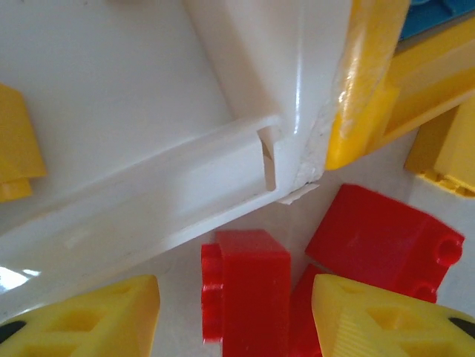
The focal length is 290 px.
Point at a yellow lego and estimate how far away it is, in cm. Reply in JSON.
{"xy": [15, 140], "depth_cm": 8.7}
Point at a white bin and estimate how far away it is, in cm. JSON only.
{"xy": [148, 193], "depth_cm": 6.9}
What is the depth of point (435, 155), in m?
0.106
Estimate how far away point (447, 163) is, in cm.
10.5
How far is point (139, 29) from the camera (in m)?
0.103
